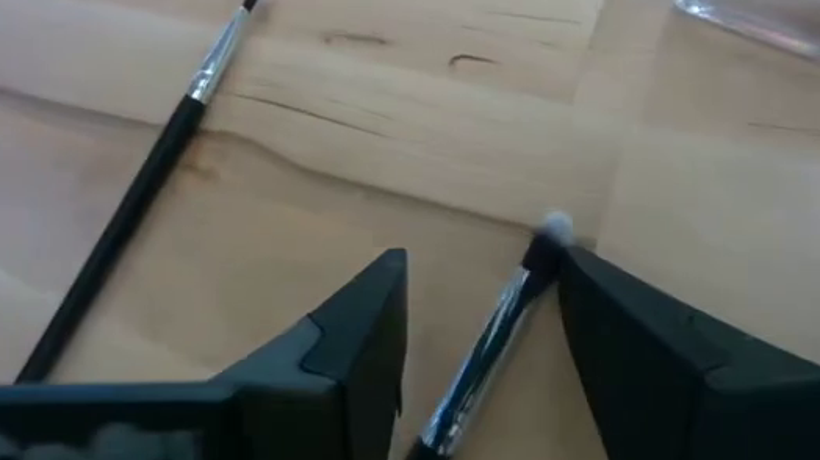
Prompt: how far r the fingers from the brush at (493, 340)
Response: 1.5 cm.

